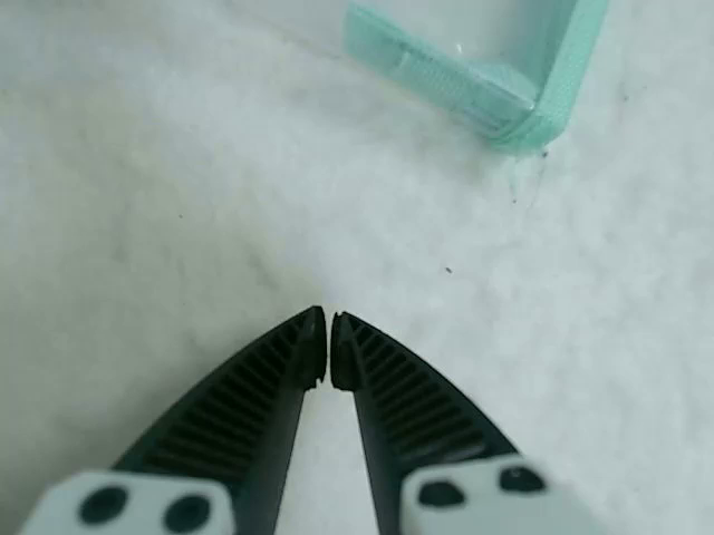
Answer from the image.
Out of pixel x=658, y=262 and pixel x=108, y=417, which is closer in?
[A] pixel x=658, y=262 [B] pixel x=108, y=417
Answer:
[B]
Find out if the pouch at pixel x=491, y=94 is farther than 20cm from the camera
[A] Yes [B] No
Answer:
[B]
How distant is the pouch at pixel x=491, y=94 from pixel x=541, y=450?
[A] 8cm [B] 13cm
Answer:
[B]
please estimate depth for pixel x=307, y=159
[A] 17cm [B] 32cm
Answer:
[A]
What's the z-distance of pixel x=541, y=450 from the camera?
[A] 35cm [B] 18cm
Answer:
[B]
